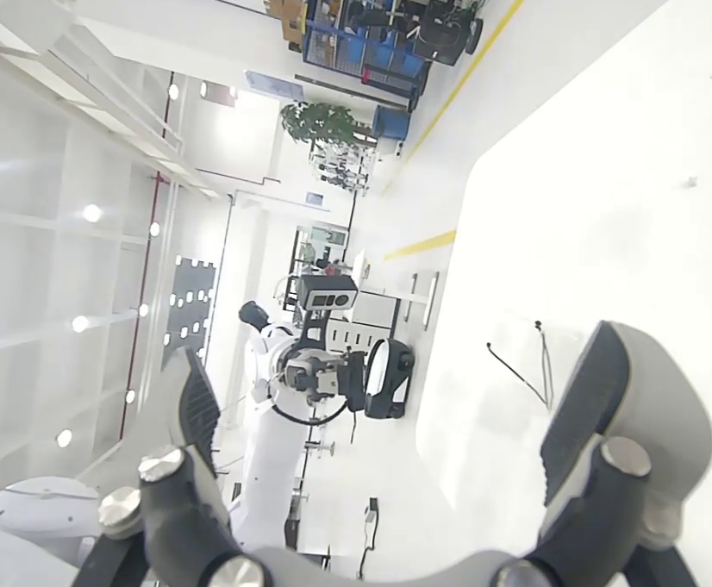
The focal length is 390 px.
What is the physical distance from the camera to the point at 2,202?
4362 mm

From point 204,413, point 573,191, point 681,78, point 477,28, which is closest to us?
point 204,413

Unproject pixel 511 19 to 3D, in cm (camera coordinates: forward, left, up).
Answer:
(268.4, -107.9, 185.8)

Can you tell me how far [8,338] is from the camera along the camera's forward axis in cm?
454.1

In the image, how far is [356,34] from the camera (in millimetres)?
4416

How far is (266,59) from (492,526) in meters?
4.909

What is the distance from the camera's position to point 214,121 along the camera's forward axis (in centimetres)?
667.4

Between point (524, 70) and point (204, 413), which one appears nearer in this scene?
point (204, 413)

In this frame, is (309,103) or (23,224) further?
(309,103)

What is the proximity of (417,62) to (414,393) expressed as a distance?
422.3 cm

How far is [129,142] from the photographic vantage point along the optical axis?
5861 millimetres

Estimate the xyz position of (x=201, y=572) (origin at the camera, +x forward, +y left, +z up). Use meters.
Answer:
(0.062, 0.025, -0.046)

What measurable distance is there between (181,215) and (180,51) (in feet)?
10.407

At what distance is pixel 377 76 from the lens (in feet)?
17.274

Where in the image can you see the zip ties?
(520,377)

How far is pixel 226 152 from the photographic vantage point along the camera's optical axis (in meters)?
6.778

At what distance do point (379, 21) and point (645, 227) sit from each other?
472.8cm

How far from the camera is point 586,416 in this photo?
0.252ft
